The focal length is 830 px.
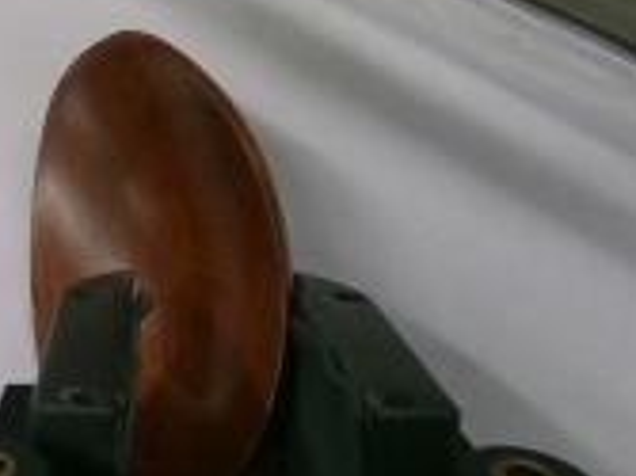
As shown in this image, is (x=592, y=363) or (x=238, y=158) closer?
(x=238, y=158)

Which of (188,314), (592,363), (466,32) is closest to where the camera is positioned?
(188,314)

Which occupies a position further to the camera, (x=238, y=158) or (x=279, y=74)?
(x=279, y=74)

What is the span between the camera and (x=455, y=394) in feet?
0.383

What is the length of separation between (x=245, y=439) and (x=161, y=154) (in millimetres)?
32

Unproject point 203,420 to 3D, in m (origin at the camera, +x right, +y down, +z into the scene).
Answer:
(-0.011, 0.018, 0.082)

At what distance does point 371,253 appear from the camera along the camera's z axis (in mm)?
124

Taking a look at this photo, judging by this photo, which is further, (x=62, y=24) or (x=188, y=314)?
(x=62, y=24)

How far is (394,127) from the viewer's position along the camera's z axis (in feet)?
0.432

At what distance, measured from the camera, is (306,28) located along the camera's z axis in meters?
0.139

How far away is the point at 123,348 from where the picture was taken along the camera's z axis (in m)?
0.075

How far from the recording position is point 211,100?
3.56 inches

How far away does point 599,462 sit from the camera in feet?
0.373

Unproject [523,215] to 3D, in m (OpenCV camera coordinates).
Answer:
(0.028, -0.003, 0.127)

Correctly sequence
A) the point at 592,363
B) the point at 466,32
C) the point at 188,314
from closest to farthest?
the point at 188,314 < the point at 592,363 < the point at 466,32

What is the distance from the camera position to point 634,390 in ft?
0.386

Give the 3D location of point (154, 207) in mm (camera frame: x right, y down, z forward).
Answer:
(-18, -3, 89)

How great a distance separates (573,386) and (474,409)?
13mm

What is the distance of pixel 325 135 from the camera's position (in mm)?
131

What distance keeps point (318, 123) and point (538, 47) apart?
36 millimetres

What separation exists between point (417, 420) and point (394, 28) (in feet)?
0.279

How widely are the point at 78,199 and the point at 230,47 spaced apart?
2.07 inches

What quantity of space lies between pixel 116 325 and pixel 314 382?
20 millimetres
